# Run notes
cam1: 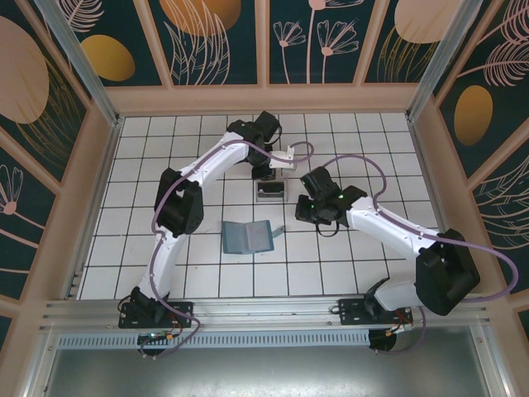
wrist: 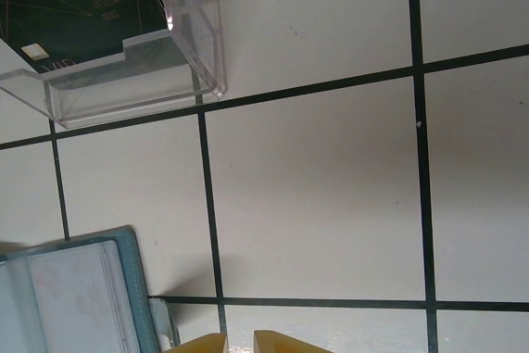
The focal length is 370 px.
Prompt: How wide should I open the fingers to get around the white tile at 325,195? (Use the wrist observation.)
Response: 9.5 centimeters

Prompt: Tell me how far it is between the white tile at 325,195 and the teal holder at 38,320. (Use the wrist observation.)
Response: 19.0 centimeters

